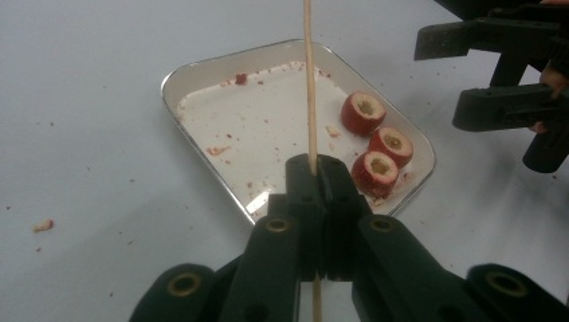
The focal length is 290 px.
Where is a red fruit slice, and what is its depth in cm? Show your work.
Position in the image: (363, 116)
Opposite edges: (346, 98), (375, 127)
Apparent size = √((375 - 346)² + (127 - 98)²) = 41 px
Physical size ≈ 2.9 cm
Distance from the camera = focal length × physical size / apparent size = 290 × 2.9 / 41 = 20.5 cm
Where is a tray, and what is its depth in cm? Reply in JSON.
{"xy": [242, 122], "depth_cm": 19.1}
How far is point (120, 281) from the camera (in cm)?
12.4
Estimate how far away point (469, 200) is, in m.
0.216
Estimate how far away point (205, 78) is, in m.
0.196
